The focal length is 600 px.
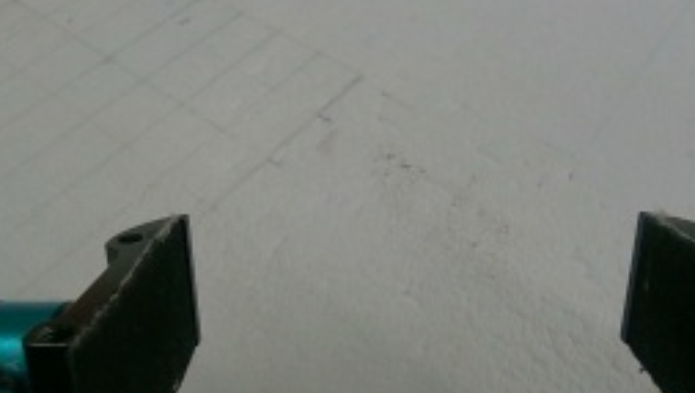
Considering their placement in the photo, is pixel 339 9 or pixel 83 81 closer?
pixel 83 81

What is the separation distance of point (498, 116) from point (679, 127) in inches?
2.26

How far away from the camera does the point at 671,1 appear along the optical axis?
23.2 centimetres

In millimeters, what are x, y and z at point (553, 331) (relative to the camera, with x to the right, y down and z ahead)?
(52, 34, 148)

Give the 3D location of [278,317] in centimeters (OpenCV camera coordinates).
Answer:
(-1.7, 3.1, 15.1)

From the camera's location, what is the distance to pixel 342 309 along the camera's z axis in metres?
0.152

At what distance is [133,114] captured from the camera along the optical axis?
0.650 feet

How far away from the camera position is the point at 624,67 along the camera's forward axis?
20.9 centimetres

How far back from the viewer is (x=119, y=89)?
0.206 metres

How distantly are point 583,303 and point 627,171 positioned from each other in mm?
50

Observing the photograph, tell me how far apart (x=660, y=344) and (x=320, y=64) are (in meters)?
0.151

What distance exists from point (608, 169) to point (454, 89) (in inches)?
2.19

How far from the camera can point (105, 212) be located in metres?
0.173

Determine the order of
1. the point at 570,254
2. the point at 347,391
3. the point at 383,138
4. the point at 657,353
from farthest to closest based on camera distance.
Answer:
the point at 383,138
the point at 570,254
the point at 347,391
the point at 657,353

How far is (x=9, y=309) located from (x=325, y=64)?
15.2 centimetres

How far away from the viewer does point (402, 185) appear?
0.177 m

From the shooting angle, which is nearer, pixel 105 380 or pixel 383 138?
pixel 105 380

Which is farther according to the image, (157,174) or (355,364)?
(157,174)

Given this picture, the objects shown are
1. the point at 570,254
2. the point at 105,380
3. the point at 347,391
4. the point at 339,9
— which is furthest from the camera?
the point at 339,9

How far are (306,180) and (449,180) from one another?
0.140ft

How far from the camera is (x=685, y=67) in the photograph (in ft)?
0.686

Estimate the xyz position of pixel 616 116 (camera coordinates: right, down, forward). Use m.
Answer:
(0.087, -0.026, 0.194)

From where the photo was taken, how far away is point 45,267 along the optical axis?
0.530 feet
